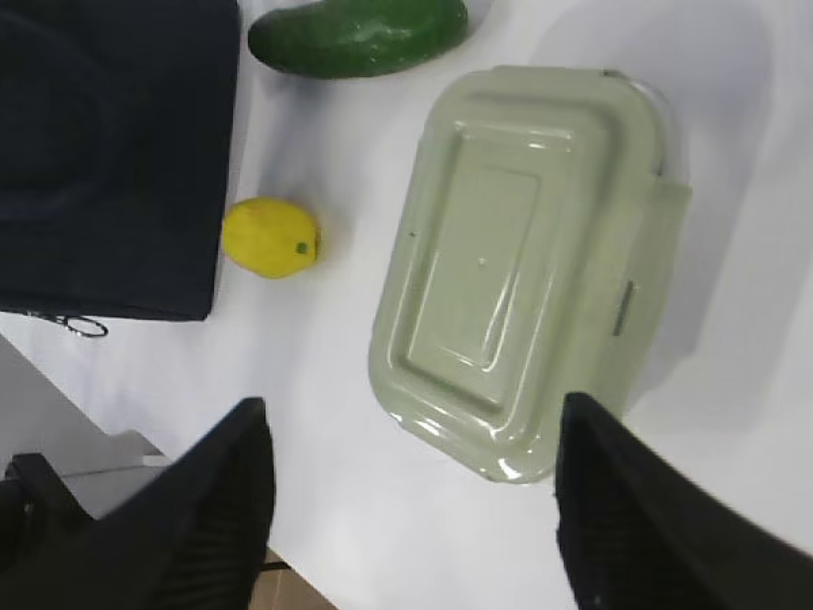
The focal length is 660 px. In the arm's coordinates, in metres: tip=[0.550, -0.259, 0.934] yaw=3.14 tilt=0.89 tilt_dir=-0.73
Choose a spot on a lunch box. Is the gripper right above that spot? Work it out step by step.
Lunch box: pixel (522, 266)
Going straight down, the gripper lands at: (713, 407)
Offset right in the picture ~ -0.044 m
Offset up in the picture ~ 0.051 m
Picture right, in the arm's axes = (cos(yaw), sin(yaw)) = (cos(3.14), sin(3.14)) = (-1.000, 0.002)
Picture up, in the arm's axes = (-sin(yaw), cos(yaw)) = (-0.002, -1.000)
Move = offset right * picture right + offset up * picture up = -0.044 * (-1.000, 0.002) + 0.051 * (-0.002, -1.000) = (0.044, -0.051) m
Target = tip + move = (0.550, -0.259) + (0.044, -0.051) = (0.594, -0.310) m
Length of the move = sqrt(0.044**2 + (-0.051)**2) = 0.067 m
Lined up (within 0.02 m)? 0.067 >= 0.02, so no
